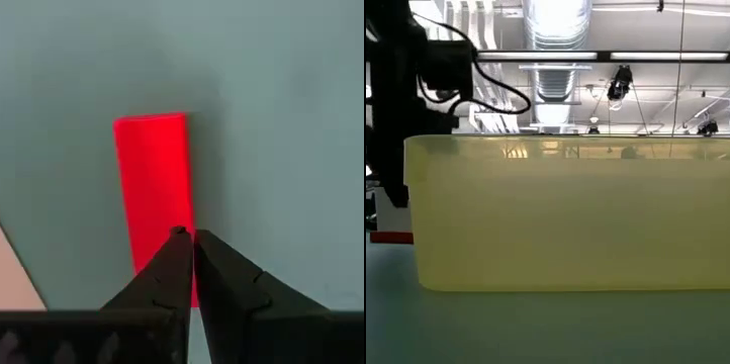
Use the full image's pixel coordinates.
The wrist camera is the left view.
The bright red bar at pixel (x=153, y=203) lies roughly 2.5 cm from the fingertips.
